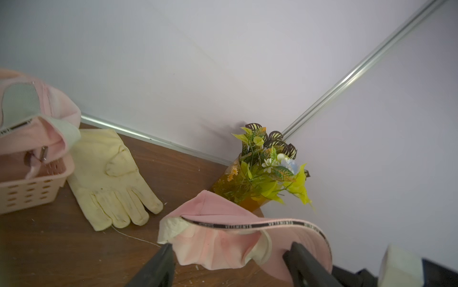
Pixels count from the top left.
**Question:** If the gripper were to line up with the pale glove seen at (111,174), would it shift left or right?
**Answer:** Confirmed: left.

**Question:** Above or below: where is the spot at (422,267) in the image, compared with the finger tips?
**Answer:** The spot at (422,267) appears below the finger tips in the image.

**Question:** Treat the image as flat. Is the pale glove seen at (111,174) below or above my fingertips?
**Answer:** The pale glove seen at (111,174) appears above the fingertips in the image.

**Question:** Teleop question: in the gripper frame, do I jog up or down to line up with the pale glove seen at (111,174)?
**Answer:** You'd move down.

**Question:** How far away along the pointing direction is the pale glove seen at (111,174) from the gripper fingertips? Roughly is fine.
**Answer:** Approx. 9 in.

